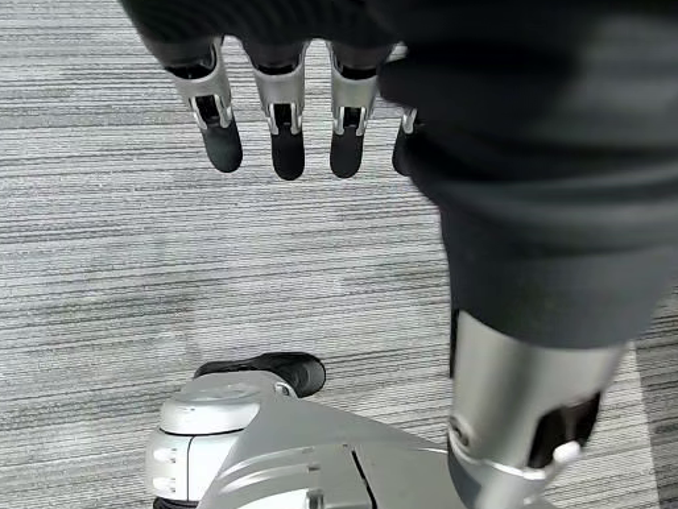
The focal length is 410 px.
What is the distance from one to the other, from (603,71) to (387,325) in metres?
0.59

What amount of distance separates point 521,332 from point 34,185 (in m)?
0.69

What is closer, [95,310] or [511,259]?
[511,259]

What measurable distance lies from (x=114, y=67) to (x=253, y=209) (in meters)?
0.28

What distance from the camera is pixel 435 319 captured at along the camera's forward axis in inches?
24.81

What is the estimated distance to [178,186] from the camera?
60.2 cm

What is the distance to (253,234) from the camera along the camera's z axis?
2.003 feet

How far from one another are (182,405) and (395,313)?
0.38m

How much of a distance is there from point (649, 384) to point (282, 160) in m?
0.77

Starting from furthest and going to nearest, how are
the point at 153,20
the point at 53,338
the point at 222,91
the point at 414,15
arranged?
1. the point at 53,338
2. the point at 222,91
3. the point at 153,20
4. the point at 414,15

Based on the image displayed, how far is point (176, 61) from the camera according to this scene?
0.369 ft

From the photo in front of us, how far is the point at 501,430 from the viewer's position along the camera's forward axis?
0.08 metres

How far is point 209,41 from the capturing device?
101 mm

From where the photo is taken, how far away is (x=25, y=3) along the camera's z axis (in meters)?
0.59

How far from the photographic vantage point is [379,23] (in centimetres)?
6.7

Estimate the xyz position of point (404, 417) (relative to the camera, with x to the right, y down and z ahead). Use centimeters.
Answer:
(9.6, 24.0, 60.4)

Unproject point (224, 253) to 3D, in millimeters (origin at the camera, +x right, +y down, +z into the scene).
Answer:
(-166, -1, 602)

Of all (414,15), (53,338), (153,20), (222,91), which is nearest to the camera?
(414,15)

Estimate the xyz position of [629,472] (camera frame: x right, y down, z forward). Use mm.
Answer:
(466, 350, 653)

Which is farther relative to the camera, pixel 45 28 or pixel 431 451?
pixel 45 28

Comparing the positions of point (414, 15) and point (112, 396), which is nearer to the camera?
point (414, 15)

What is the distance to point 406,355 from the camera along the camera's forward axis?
2.030 feet

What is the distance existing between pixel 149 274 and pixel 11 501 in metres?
0.33
